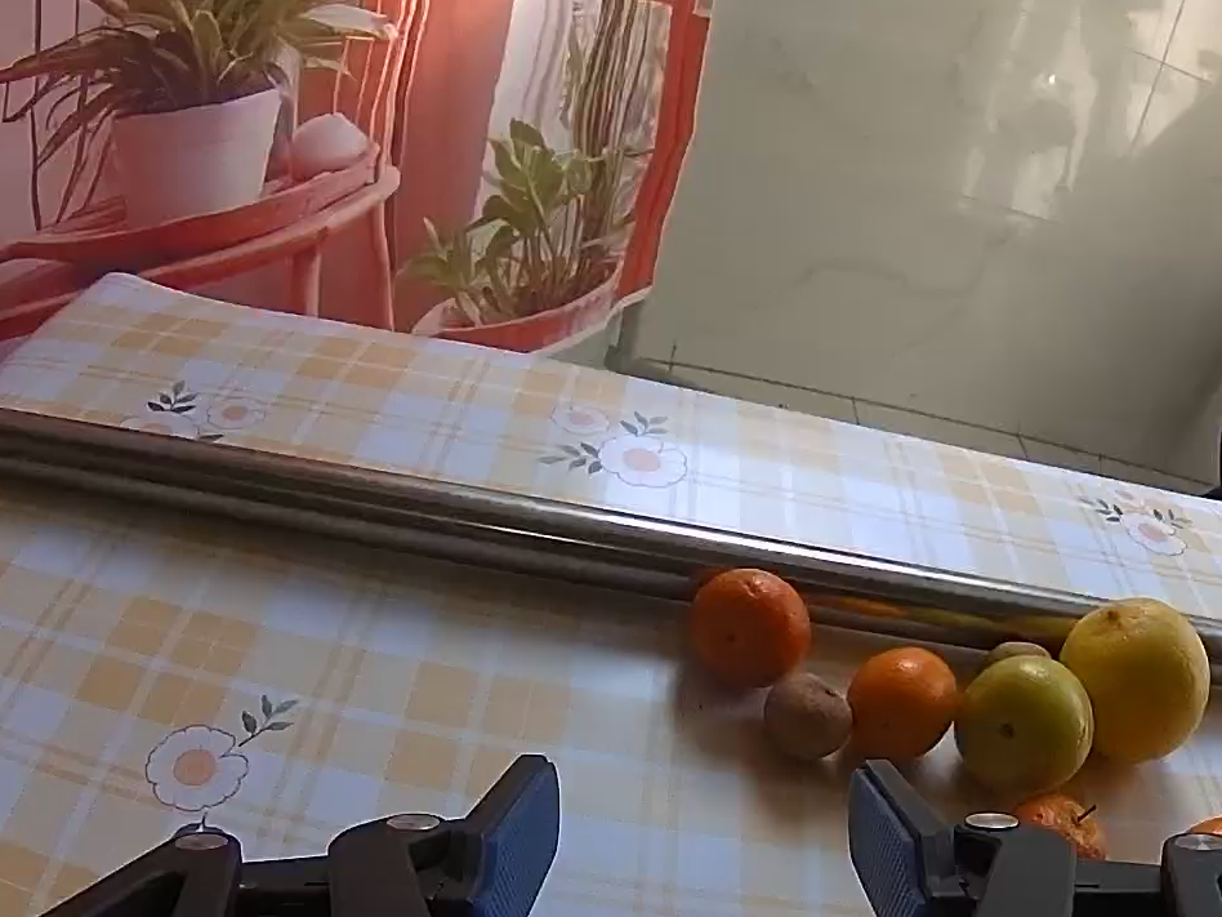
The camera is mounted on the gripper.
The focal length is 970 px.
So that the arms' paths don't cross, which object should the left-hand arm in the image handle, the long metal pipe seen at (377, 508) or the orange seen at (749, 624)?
the long metal pipe
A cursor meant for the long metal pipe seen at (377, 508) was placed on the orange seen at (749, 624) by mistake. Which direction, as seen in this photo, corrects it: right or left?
left
